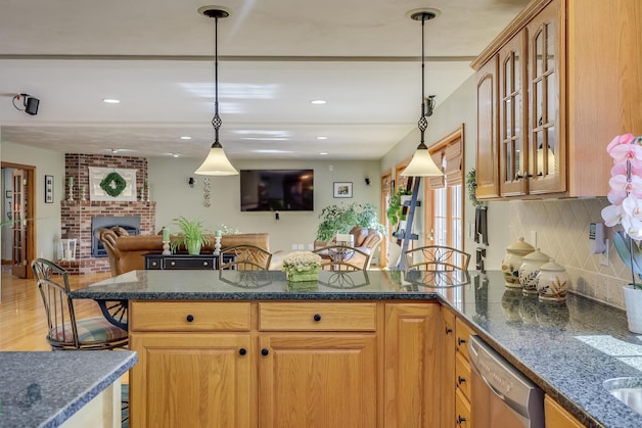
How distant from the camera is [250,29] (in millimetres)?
2975

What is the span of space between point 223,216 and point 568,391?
412 inches

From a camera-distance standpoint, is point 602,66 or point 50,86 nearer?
point 602,66

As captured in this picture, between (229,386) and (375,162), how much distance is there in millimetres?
9207

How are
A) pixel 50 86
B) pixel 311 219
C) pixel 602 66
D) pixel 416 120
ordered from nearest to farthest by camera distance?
pixel 602 66, pixel 50 86, pixel 416 120, pixel 311 219

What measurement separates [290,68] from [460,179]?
67.7 inches

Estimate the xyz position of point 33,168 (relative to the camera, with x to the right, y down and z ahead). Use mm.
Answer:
(-4907, -785, 8922)

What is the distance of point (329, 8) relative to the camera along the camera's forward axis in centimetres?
267

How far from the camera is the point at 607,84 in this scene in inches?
71.0

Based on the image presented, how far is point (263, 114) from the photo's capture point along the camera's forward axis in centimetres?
578

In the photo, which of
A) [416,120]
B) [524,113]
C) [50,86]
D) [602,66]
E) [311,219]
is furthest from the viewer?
[311,219]

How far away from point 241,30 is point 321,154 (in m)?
7.27

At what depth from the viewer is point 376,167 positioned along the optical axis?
11.3 metres

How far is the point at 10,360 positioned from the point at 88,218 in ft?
31.4

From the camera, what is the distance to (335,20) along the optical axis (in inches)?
112

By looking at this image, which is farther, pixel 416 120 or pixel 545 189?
pixel 416 120

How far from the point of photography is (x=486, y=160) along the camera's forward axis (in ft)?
8.73

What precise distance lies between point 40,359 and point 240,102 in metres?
4.11

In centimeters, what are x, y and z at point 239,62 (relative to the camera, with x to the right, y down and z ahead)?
(-58, -107, 370)

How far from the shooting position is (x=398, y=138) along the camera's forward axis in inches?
306

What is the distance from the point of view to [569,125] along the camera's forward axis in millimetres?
1798

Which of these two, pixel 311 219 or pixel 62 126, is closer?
pixel 62 126

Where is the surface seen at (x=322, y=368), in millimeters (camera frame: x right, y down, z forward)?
(7, 710, 2406)
